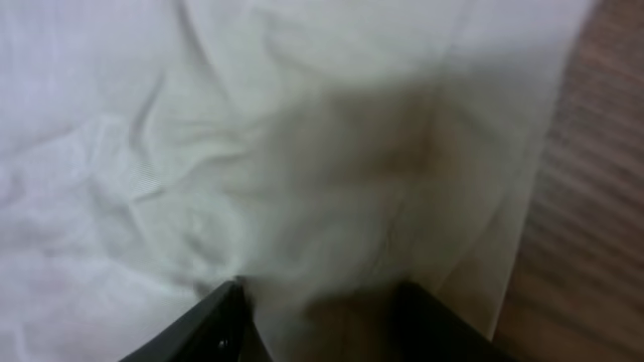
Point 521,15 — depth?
8.6 centimeters
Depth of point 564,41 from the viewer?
8.4 centimeters
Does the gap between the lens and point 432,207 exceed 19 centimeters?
no
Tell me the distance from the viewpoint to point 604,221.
8.3 centimeters
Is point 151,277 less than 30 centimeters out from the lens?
yes
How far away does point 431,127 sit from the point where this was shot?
9.9 centimeters
